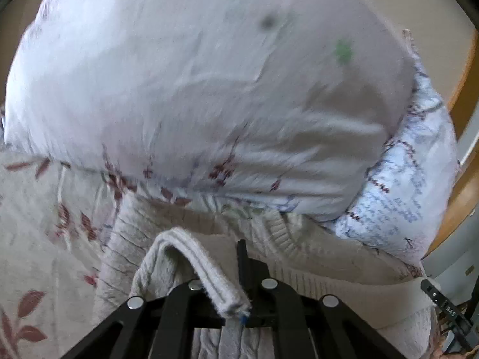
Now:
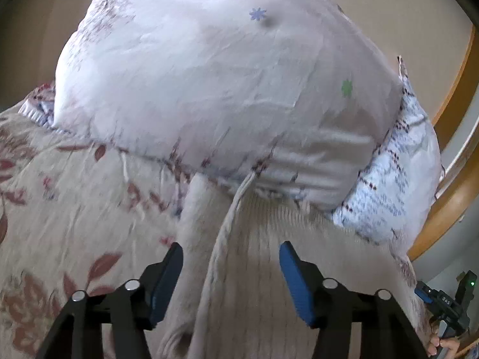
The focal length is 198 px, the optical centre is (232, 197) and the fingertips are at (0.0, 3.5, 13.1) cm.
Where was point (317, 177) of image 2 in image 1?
[310, 182]
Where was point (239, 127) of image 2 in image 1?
[175, 121]
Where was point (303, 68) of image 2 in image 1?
[268, 21]
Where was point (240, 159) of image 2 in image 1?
[190, 165]
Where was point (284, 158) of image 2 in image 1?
[255, 160]
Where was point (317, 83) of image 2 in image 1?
[294, 40]
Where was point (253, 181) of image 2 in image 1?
[219, 192]
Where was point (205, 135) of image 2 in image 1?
[132, 138]
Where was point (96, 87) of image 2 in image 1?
[25, 98]
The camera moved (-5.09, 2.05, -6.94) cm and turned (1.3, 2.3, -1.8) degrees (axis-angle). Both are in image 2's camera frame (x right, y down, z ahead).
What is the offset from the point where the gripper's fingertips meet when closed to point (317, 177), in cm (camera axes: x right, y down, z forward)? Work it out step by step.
Same point in image 1: (310, 182)
Lens distortion: too large to triangulate
Depth ~ 27.4 cm
Right of the camera ~ 12.6 cm
Down from the camera ~ -3.0 cm
From the fingertips = (right, down, depth) - fingertips = (12.6, -3.0, 27.4) - (0.0, 3.5, 13.1) = (12.6, -6.5, 14.3) cm
Would closing now pinch that exact spot? no
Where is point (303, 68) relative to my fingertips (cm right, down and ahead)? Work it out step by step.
Same point in image 1: (268, 21)
Lens distortion: too large to triangulate
Depth ~ 16.6 cm
Right of the camera ~ 7.5 cm
Down from the camera ~ -13.7 cm
From the fingertips = (right, down, depth) - fingertips = (7.5, -13.7, 16.6) - (0.0, 3.5, 13.1) = (7.5, -17.2, 3.5) cm
Would closing now pinch that exact spot? no
